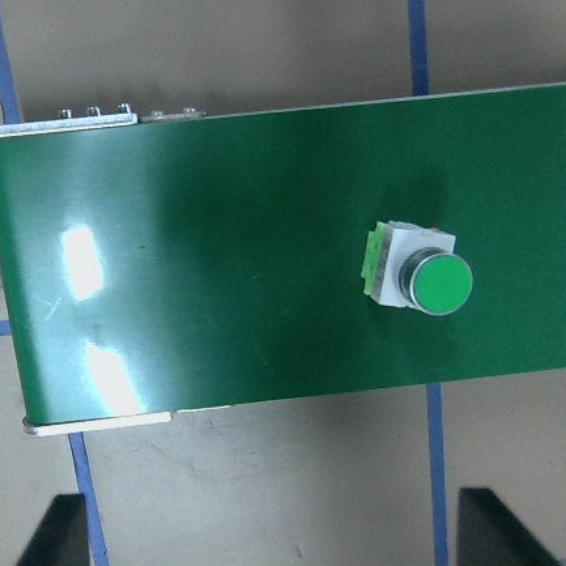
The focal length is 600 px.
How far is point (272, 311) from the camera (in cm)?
31.7
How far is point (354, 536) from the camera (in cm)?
43.1
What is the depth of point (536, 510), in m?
0.43
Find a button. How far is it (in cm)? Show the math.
Pixel: (425, 279)
Edge pixels: (409, 283), (472, 283)
Span in pixels = 472 - 409 = 63 px
Physical span ≈ 2.7 cm
Distance from the camera = focal length * physical span / span in pixels = 600 * 2.7 / 63 = 25.7 cm
